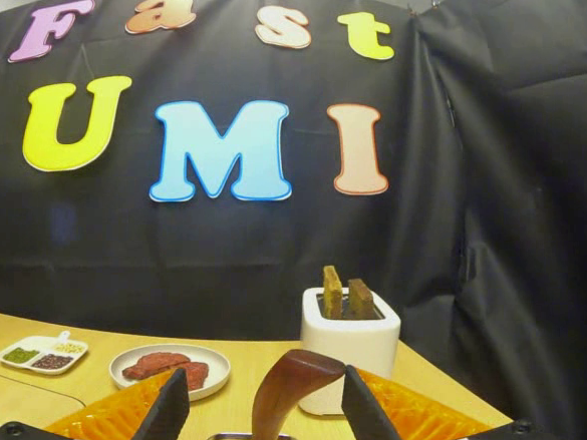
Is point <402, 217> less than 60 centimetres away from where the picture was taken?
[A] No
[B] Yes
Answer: [A]
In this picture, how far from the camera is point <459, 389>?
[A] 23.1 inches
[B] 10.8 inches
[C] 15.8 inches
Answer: [C]
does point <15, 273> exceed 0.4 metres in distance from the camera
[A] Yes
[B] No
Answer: [A]
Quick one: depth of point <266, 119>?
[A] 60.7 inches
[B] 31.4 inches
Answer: [B]
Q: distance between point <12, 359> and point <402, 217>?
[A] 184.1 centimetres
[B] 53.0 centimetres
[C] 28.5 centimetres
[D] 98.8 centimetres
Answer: [D]
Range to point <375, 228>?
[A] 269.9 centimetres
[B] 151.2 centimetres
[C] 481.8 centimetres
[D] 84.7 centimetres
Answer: [D]
